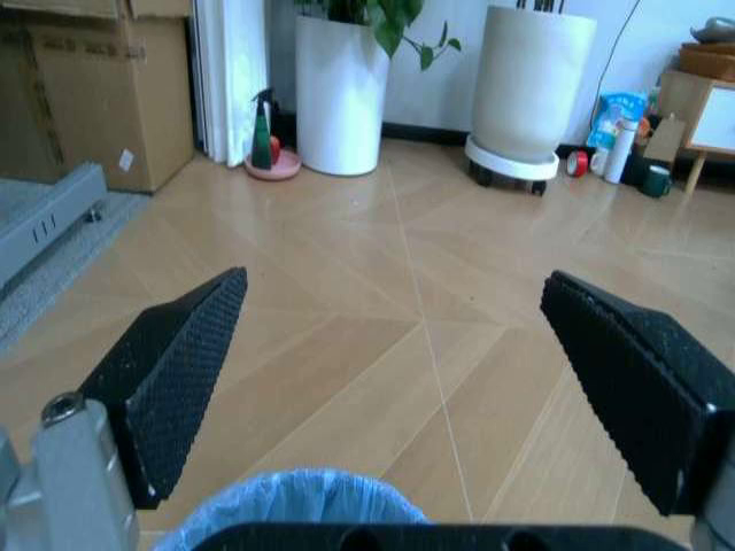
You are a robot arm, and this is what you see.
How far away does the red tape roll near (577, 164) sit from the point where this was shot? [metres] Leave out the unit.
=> 1.8
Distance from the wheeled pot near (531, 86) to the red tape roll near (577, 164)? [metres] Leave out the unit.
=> 0.6
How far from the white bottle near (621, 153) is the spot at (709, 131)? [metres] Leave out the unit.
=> 0.4
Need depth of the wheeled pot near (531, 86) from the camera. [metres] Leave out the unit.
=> 1.4
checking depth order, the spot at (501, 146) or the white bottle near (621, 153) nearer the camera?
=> spot at (501, 146)
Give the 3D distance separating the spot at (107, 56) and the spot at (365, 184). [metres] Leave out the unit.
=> 0.9
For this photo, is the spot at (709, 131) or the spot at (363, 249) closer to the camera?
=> spot at (363, 249)
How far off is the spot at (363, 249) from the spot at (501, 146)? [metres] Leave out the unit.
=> 0.8
